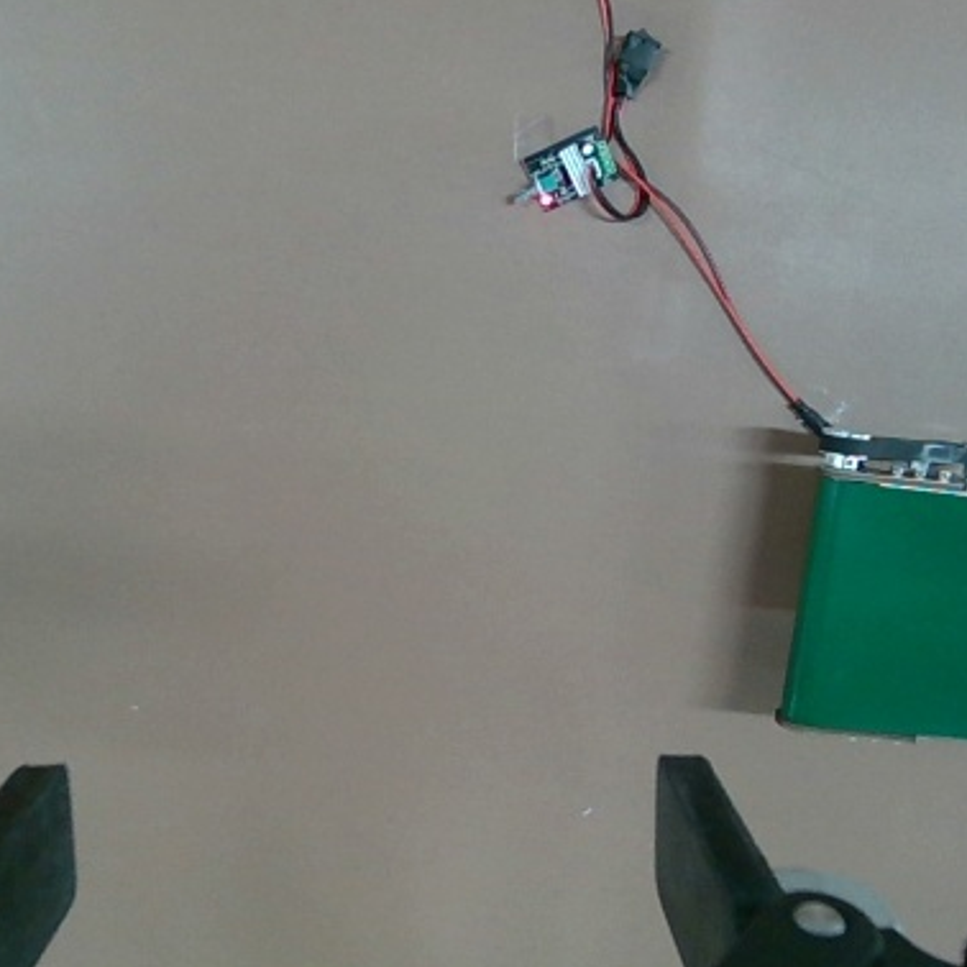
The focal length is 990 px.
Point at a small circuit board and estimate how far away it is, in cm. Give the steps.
Pixel: (569, 167)
Edges: (522, 192), (610, 151)
Span in the image = sqrt((610 - 522)^2 + (192 - 151)^2) = 97 px
Actual span ≈ 5.8 cm
Distance = focal length * actual span / span in the image = 990 * 5.8 / 97 = 59.2 cm
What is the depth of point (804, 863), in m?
0.67
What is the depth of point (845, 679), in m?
0.58
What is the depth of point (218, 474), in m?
0.62
